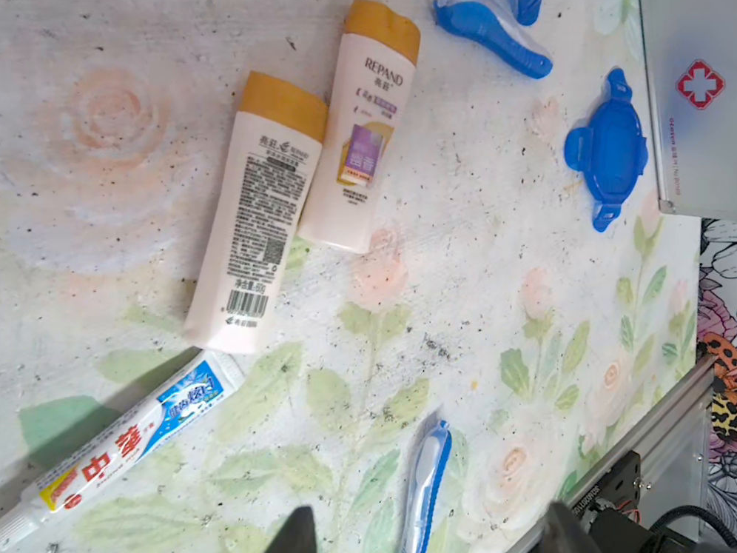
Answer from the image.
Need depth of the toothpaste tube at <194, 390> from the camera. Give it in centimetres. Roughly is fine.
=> 24
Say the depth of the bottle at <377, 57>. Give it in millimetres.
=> 254
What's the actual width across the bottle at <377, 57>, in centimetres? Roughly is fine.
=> 3
